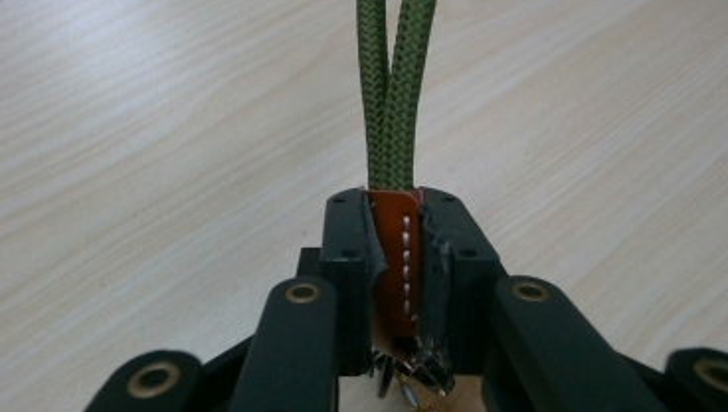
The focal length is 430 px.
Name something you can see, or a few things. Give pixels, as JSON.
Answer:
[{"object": "metal clasp", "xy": [422, 373]}]

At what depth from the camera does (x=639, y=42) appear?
8.43 inches

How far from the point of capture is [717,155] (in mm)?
185

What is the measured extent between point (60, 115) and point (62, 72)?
0.027 m

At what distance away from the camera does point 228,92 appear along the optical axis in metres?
0.194

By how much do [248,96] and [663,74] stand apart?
197 mm

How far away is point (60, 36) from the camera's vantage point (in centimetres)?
20.7

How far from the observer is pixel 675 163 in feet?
0.598

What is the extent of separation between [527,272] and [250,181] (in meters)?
0.112

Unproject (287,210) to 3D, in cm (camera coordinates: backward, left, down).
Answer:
(-16.8, 3.0, 0.2)

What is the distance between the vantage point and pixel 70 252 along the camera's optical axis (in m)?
0.158

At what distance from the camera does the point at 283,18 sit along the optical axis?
216 millimetres

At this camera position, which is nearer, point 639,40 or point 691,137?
point 691,137

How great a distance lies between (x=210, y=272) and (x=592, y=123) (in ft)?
0.565

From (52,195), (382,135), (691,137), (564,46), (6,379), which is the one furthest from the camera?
(564,46)

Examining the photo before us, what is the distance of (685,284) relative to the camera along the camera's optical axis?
0.521ft

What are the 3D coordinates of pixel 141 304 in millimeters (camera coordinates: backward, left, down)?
(-150, 78, 34)

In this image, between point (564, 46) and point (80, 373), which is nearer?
point (80, 373)
